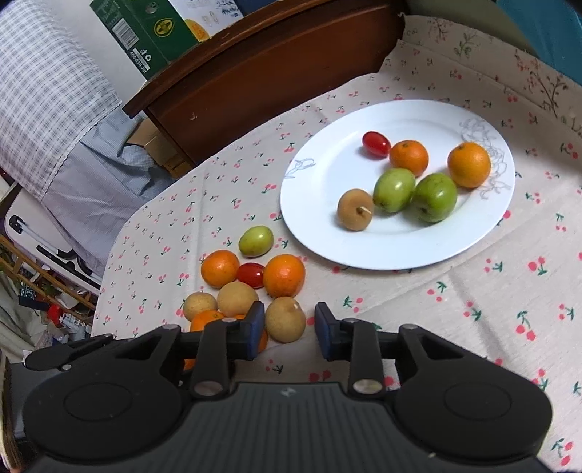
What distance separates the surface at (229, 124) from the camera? approximately 42.0 cm
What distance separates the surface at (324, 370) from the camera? approximately 14.9 cm
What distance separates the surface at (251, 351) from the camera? approximately 9.6 cm
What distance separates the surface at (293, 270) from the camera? approximately 17.8 cm
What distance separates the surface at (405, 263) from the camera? approximately 15.2 cm
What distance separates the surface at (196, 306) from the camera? approximately 20.3 cm
